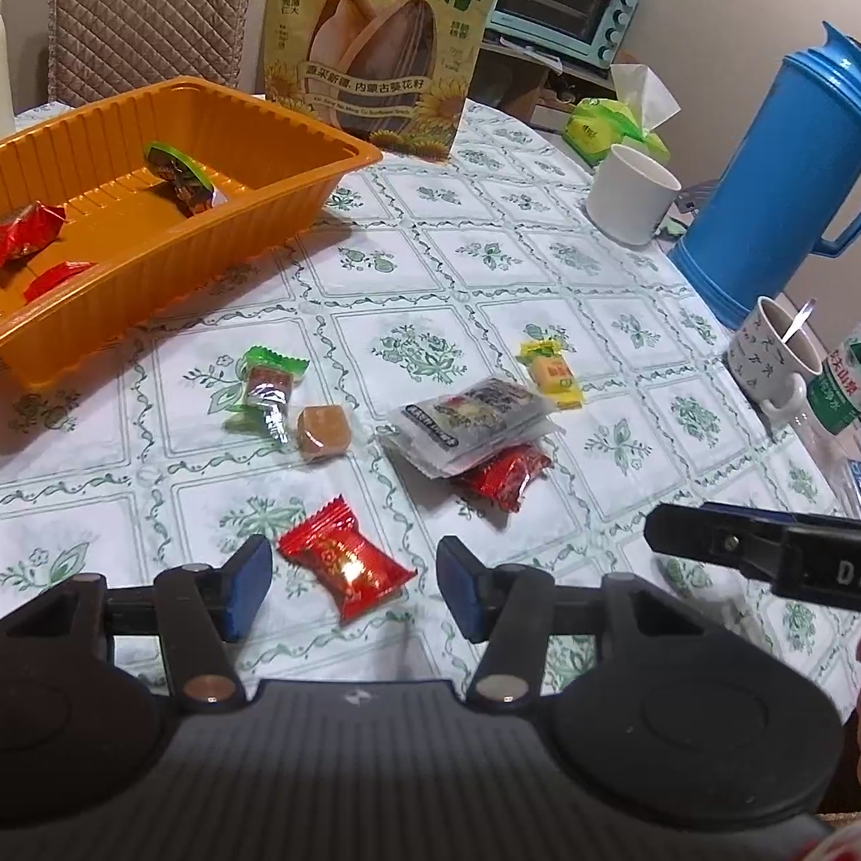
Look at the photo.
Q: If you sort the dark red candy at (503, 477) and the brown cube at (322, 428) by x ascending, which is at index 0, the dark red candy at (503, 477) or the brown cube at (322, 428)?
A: the brown cube
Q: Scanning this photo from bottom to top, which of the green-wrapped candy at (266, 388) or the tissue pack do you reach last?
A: the tissue pack
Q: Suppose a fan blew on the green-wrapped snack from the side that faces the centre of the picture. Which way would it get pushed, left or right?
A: left
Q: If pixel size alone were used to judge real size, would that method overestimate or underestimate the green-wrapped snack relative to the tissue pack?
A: overestimate
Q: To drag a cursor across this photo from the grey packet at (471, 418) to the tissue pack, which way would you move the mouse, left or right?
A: right
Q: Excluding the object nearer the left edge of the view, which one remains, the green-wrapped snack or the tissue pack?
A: the tissue pack
